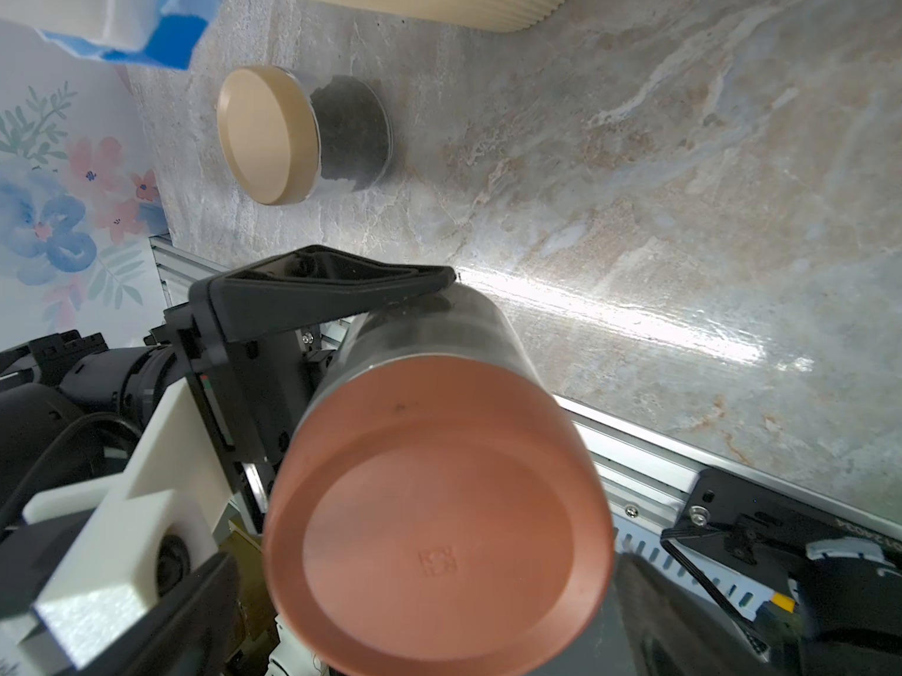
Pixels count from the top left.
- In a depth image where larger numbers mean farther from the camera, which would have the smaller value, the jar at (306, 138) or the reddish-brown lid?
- the reddish-brown lid
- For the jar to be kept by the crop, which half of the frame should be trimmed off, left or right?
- right
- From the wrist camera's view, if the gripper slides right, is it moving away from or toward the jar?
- away from
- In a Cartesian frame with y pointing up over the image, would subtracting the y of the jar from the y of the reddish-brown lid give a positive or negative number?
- negative
